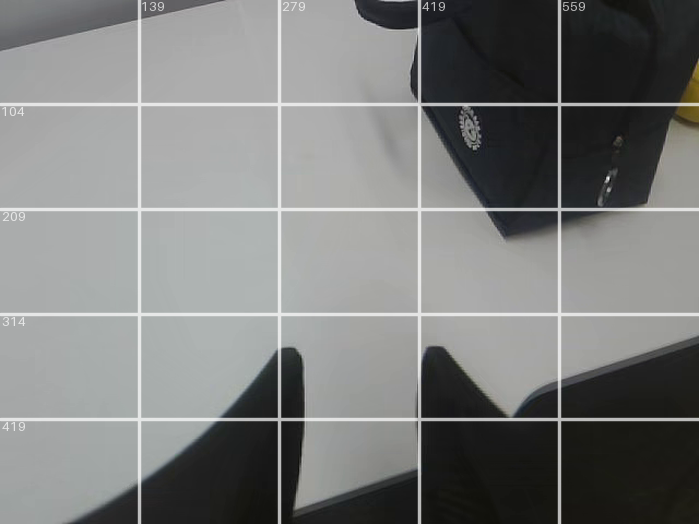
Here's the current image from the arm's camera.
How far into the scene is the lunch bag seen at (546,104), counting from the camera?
Approximately 33.5 cm.
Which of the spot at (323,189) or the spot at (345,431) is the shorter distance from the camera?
The spot at (345,431).
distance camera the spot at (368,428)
Approximately 34.1 cm.
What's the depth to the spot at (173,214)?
Approximately 45.5 cm.
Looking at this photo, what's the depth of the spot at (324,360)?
Approximately 37.0 cm.
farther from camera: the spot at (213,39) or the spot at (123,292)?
The spot at (213,39).
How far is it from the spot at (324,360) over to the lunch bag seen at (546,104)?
Approximately 22.0 cm.
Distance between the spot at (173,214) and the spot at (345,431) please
Approximately 23.5 cm.
